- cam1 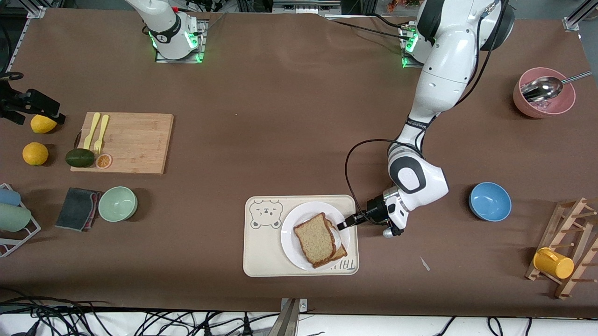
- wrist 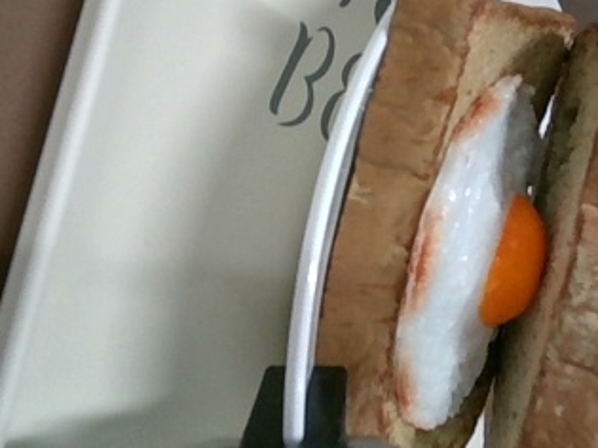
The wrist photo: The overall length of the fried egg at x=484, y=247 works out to 87 mm.
